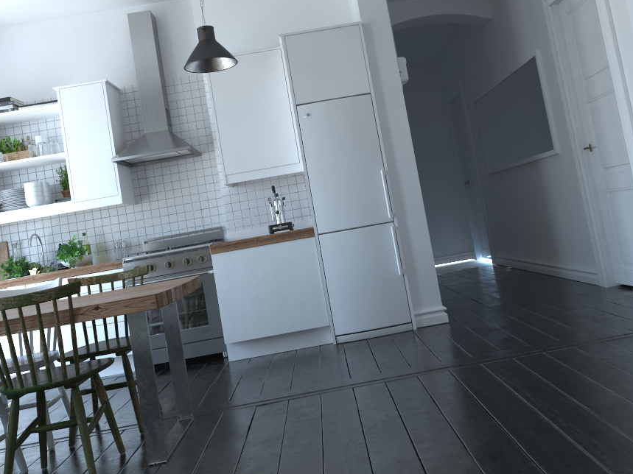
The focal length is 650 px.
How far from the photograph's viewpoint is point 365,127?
4850 millimetres

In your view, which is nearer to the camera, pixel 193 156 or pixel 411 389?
pixel 411 389

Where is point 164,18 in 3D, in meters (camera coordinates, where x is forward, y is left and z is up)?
(5.69, 1.36, 1.96)

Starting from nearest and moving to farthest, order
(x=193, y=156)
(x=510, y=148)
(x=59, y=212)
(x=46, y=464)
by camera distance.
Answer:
(x=46, y=464)
(x=59, y=212)
(x=193, y=156)
(x=510, y=148)

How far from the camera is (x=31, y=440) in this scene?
145 inches

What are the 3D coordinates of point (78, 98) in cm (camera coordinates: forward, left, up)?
(532, 196, 114)

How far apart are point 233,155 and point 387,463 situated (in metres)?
3.26

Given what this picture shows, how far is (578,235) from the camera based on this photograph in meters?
5.61

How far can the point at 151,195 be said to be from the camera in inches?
225

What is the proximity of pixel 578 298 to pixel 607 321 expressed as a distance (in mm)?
973

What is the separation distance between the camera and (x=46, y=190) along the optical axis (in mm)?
5539

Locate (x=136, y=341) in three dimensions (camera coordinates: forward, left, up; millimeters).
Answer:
(2890, 775, -447)

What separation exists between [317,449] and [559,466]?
38.2 inches

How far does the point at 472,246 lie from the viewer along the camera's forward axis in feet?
31.2

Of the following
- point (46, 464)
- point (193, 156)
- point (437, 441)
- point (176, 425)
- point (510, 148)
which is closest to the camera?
point (437, 441)

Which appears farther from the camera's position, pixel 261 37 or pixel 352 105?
pixel 261 37

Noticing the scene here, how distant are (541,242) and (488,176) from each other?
168 cm

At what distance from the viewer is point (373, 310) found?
15.9ft

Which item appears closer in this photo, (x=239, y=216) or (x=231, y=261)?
(x=231, y=261)

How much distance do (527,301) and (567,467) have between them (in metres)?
3.27

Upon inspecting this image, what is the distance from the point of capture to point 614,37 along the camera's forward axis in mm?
4252

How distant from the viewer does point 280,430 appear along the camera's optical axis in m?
3.05

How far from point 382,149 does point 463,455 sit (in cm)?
289
